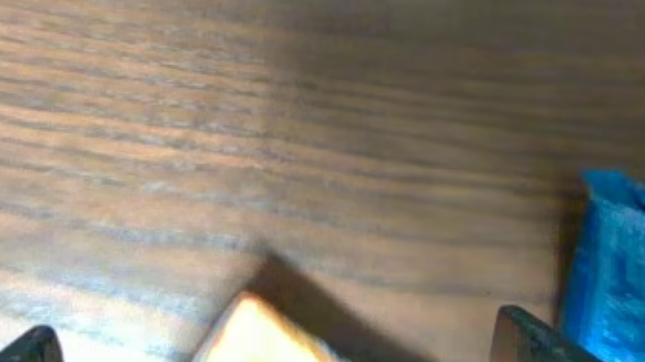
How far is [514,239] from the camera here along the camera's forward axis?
213mm

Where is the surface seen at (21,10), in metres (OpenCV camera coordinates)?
(-0.102, -0.058, 0.197)

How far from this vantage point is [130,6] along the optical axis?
0.661 feet

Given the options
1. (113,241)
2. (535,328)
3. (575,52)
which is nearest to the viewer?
(535,328)

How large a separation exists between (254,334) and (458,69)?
110 millimetres

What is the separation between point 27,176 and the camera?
195 mm

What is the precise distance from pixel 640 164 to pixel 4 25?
0.722ft

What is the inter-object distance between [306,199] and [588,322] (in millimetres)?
90

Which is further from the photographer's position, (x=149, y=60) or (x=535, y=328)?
(x=149, y=60)

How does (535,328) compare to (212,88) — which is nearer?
(535,328)

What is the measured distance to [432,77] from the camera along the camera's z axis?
8.37 inches

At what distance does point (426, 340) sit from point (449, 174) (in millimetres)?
55

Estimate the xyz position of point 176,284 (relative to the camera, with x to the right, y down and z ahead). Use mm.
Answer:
(-48, 34, 200)

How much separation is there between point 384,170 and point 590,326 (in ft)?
0.25

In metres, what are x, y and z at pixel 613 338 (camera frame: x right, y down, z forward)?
(0.081, 0.044, 0.184)

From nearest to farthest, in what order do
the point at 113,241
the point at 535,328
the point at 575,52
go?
the point at 535,328 < the point at 113,241 < the point at 575,52

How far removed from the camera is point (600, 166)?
218 mm

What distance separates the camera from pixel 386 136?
0.688 feet

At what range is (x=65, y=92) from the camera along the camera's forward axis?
19.8 cm

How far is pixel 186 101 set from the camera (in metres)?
0.20

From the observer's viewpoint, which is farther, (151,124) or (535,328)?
(151,124)

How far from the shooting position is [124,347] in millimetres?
197

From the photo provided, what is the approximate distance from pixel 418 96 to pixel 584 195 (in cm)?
6.5
